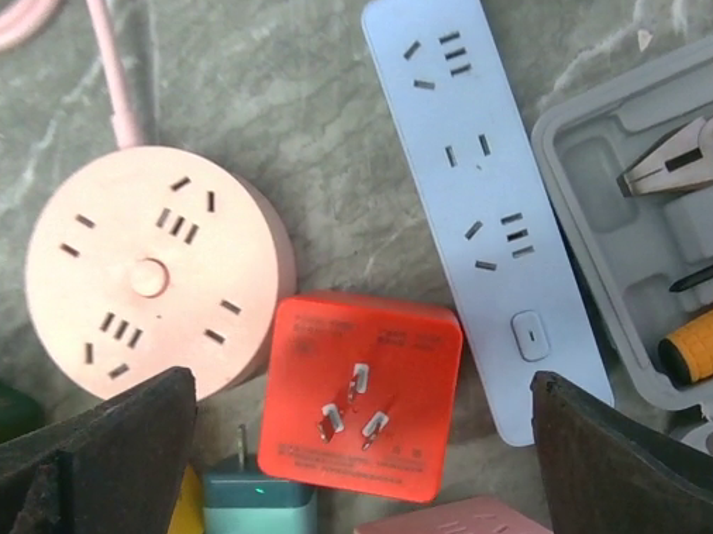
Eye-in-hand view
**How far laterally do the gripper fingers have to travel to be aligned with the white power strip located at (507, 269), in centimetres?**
right: 5.0 cm

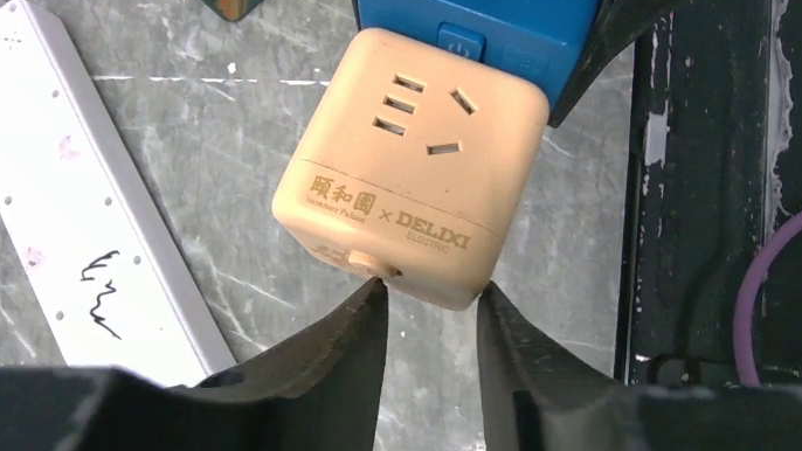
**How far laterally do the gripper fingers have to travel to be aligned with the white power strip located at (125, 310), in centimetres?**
left: 18.3 cm

